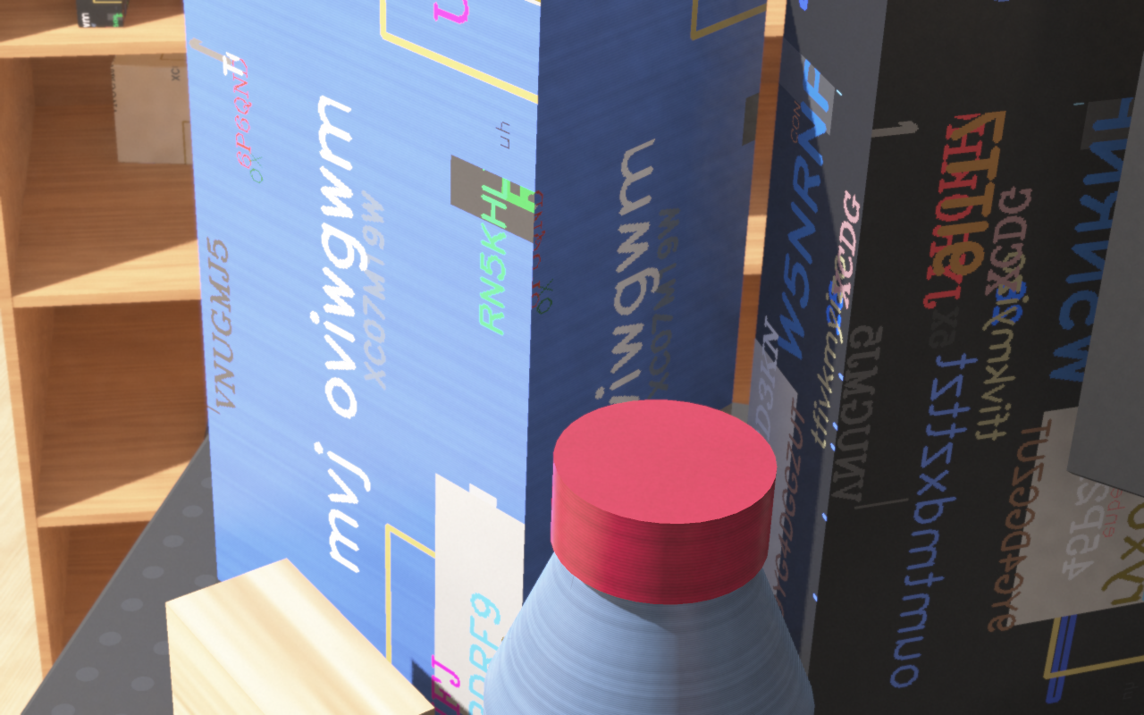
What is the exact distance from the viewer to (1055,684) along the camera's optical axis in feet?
1.434

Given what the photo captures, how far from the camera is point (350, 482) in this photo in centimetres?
43.2

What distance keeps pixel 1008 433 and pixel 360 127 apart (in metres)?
0.131

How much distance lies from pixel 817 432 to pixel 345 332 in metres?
0.092

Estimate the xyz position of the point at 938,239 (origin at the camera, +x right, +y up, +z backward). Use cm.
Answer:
(6.3, 2.0, -37.1)

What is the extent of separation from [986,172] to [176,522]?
8.70 inches

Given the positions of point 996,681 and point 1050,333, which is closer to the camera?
point 1050,333

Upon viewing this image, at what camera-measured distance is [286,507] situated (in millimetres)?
451

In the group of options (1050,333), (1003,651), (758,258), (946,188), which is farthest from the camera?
(758,258)

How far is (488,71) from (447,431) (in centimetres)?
7.6

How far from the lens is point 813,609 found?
407 mm

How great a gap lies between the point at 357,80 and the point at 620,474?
0.125 meters

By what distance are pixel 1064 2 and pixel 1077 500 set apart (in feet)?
0.343

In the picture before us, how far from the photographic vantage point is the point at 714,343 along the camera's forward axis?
423mm

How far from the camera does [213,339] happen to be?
44.8cm

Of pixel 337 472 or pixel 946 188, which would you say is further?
pixel 337 472

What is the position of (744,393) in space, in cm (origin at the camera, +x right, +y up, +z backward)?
(12.9, -2.7, -162.7)

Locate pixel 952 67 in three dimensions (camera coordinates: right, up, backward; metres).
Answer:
(0.062, 0.047, -0.354)

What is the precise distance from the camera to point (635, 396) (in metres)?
0.409

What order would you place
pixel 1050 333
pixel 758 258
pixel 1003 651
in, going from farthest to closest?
pixel 758 258 > pixel 1003 651 > pixel 1050 333

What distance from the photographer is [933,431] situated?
39.3 centimetres

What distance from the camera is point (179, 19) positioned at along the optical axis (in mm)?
1330
